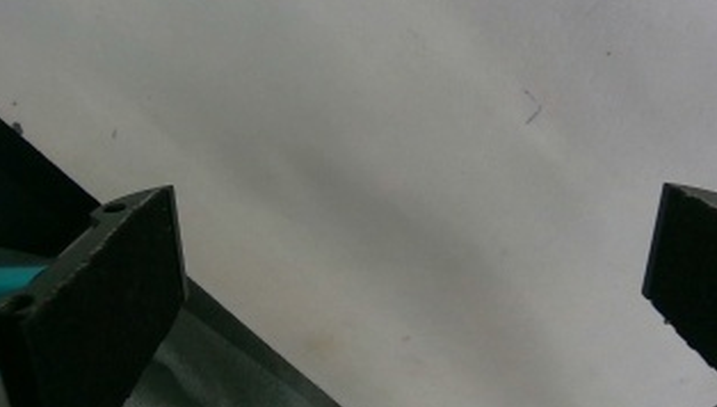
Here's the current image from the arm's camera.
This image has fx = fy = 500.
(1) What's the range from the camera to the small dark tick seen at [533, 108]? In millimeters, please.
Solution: Around 125 mm
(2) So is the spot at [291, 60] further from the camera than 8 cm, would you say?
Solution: Yep
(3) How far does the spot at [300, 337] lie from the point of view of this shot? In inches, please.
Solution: Around 5.8 in
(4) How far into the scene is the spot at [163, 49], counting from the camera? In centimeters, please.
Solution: Around 12.4 cm
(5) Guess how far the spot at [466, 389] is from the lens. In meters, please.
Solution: Around 0.149 m
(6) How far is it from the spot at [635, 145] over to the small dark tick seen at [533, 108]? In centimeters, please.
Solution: Around 2.9 cm
